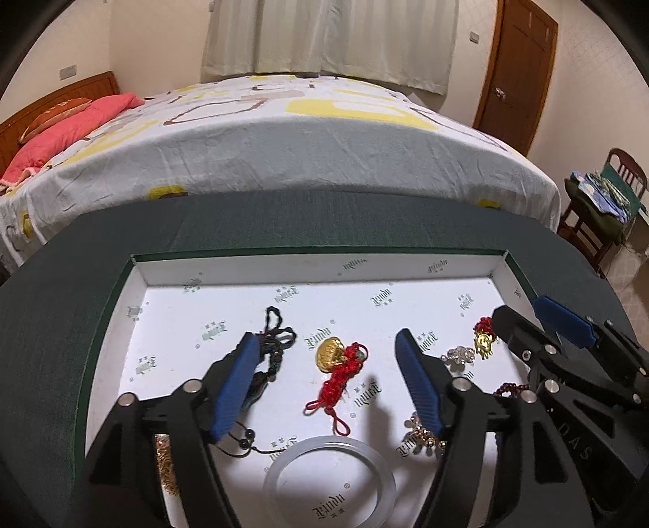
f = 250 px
Query: The gold pendant at (x=329, y=356) — how wide is it in reality? Tell me briefly.
Result: Around 2.0 cm, I'd say.
